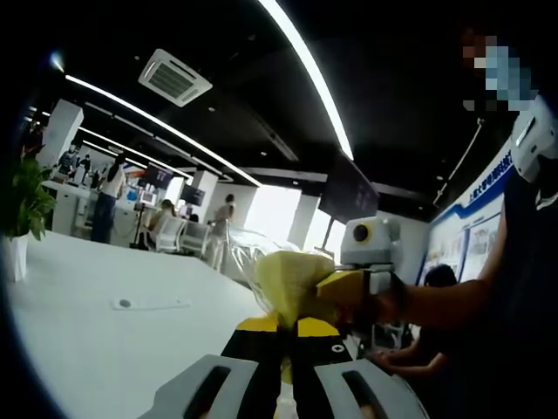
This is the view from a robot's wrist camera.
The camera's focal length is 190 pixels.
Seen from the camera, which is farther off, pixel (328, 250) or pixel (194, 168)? pixel (194, 168)
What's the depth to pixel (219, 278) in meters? around 0.92 m
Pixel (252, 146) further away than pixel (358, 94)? yes
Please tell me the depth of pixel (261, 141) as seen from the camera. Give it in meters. around 3.40 m
